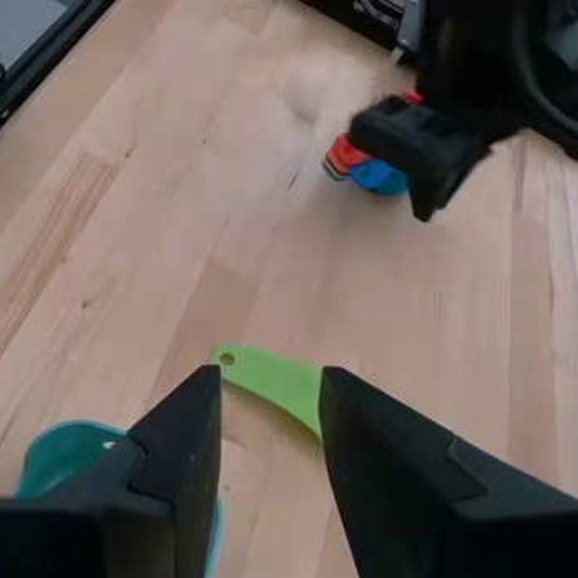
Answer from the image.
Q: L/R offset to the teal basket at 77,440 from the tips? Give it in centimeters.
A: 8.5 cm to the left
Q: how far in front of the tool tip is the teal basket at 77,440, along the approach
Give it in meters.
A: 0.147 m
